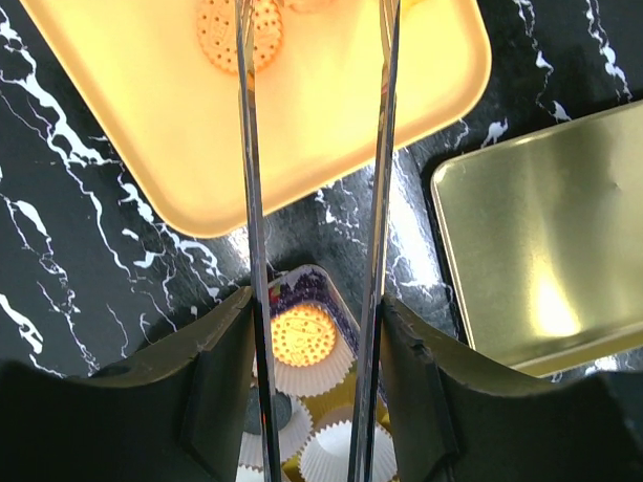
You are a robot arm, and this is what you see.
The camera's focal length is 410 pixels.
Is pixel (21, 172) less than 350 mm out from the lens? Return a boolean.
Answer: True
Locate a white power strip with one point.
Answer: Not in frame.
